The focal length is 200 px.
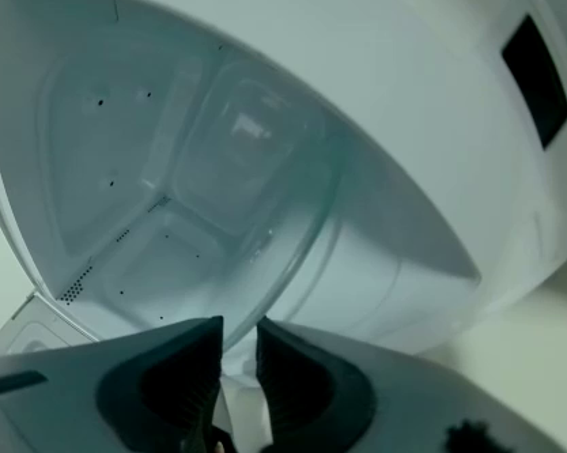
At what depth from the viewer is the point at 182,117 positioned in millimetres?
219

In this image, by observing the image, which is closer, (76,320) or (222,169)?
(76,320)

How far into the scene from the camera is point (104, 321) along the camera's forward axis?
170mm

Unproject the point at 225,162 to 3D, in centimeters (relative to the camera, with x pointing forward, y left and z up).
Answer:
(28.1, 8.3, 9.3)

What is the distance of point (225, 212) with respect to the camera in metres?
0.340

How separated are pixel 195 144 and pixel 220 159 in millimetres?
44

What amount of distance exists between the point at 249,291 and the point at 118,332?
0.166 m

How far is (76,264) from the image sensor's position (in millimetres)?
164

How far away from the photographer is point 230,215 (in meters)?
0.342

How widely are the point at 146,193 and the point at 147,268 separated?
119mm

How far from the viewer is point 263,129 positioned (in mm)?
245

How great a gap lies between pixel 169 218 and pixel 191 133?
0.521 feet

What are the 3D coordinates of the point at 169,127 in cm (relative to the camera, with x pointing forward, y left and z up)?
(21.6, 14.0, 12.7)

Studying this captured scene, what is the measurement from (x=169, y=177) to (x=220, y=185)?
0.092 m

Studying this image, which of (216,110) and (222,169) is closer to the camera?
(216,110)

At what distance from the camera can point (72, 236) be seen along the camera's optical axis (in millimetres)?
143

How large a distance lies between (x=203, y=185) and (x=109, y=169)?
0.158 meters

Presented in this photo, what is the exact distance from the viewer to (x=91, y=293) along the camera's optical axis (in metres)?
0.174

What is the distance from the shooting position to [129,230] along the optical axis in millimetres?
258

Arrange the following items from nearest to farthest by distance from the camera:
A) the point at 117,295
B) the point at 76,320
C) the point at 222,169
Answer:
the point at 76,320 < the point at 117,295 < the point at 222,169

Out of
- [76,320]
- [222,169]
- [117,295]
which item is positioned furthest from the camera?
[222,169]

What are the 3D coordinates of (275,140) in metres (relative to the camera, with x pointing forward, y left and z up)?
(0.253, 0.008, 0.110)
